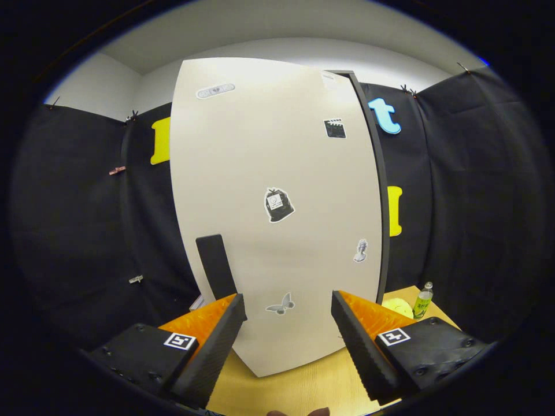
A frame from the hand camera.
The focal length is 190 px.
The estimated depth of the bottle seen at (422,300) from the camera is 48.9 centimeters.
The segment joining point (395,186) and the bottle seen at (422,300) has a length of 70.3 centimeters.
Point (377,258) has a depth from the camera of 36.0 centimeters.
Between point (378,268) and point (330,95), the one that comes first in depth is point (330,95).
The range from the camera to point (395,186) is 90.6 centimeters.
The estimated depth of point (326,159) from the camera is 31.1 centimeters.
